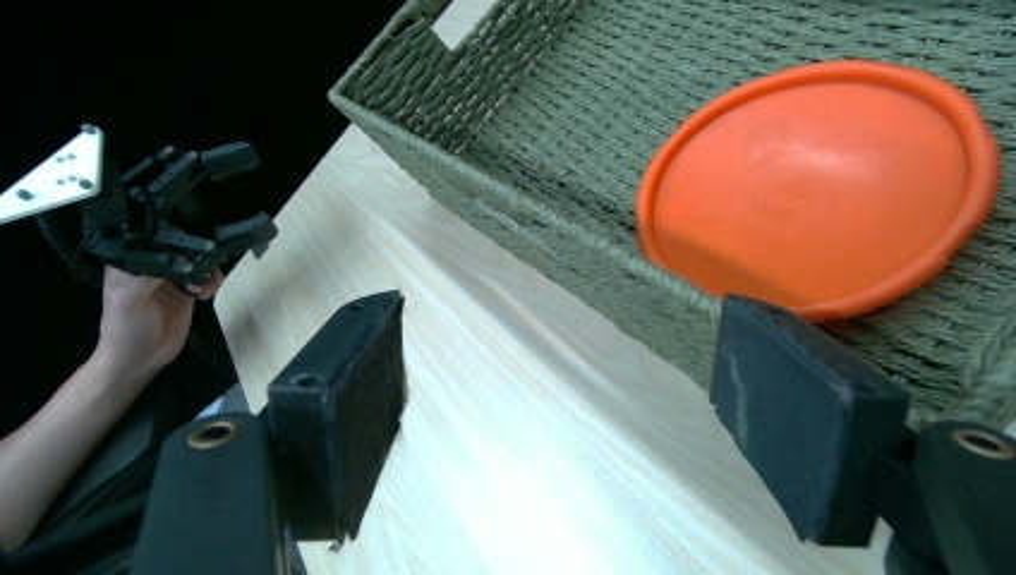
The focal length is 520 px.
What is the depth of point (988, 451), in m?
0.063
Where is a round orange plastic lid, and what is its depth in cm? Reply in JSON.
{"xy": [815, 188], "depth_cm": 24.7}
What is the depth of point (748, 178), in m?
0.267
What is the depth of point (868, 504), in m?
0.069
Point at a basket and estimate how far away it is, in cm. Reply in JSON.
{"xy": [523, 118], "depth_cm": 42.0}
